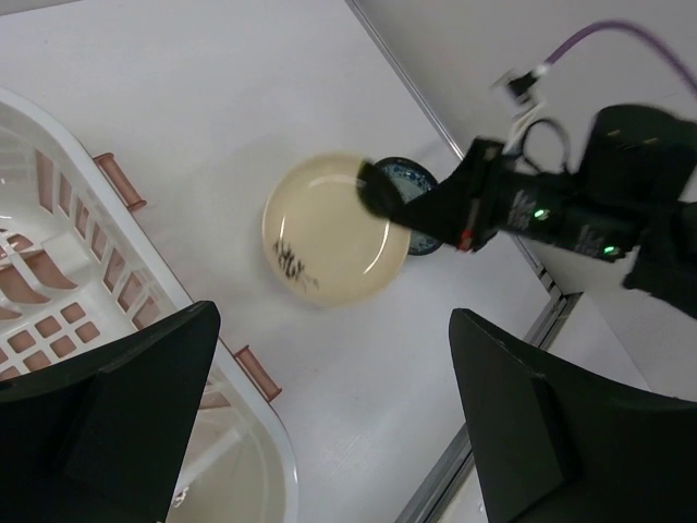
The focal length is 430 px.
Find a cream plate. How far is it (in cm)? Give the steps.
Location: (334, 253)
Endpoints: (290, 172), (370, 295)
Size in pixels = sqrt((370 - 290)^2 + (295 - 172)^2) = 147 px
Actual size: about 14.4 cm
Distance = focal length * actual size / size in pixels = 430 * 14.4 / 147 = 42.1 cm
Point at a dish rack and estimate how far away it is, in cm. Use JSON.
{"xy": [85, 282], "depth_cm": 38.9}
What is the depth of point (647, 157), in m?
0.281
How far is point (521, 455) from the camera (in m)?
0.087
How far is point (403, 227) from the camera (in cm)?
43.6
